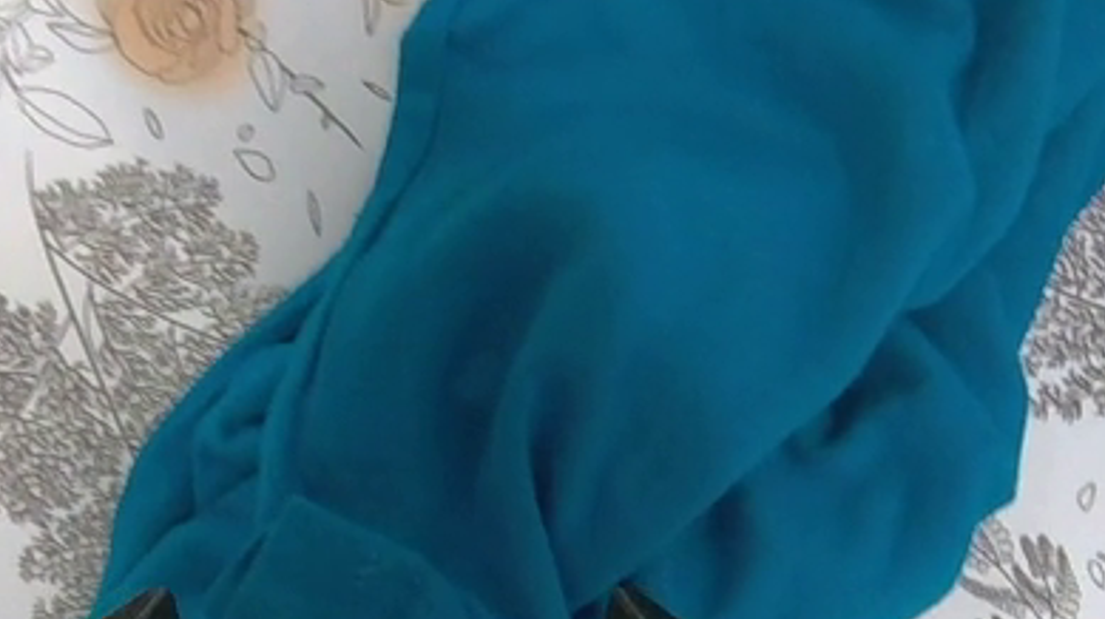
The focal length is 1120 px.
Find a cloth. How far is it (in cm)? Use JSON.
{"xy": [779, 61], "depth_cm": 18.7}
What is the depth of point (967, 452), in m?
0.182
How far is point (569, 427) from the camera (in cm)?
17.8
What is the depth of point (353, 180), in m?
0.221
